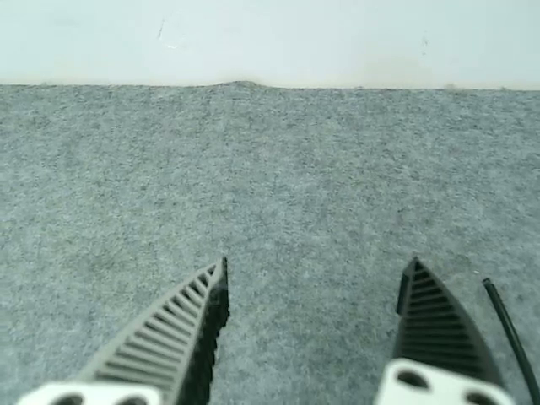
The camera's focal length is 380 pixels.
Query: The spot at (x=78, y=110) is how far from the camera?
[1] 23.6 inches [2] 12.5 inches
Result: 2
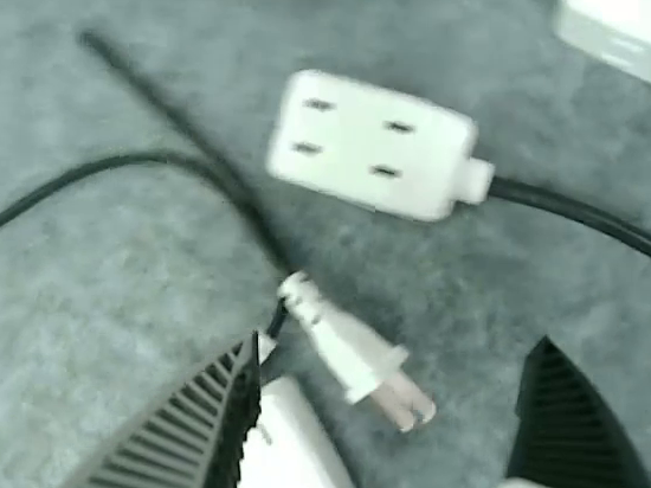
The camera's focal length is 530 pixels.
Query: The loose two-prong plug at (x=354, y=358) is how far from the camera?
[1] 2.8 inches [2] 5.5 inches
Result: 2
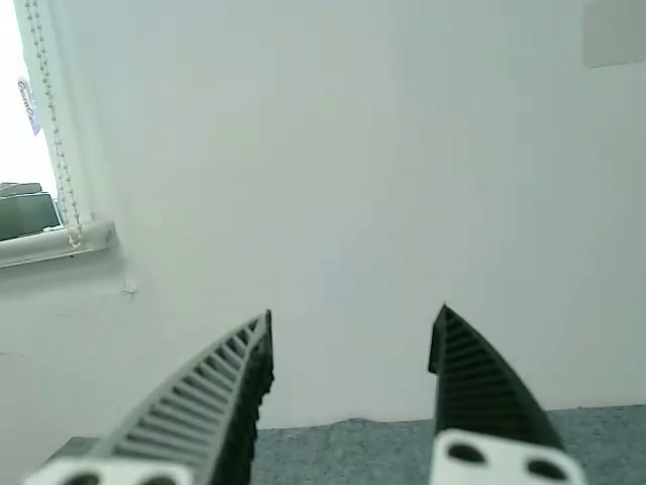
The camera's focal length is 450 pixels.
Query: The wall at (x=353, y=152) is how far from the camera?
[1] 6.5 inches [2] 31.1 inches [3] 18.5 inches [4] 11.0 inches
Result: 3
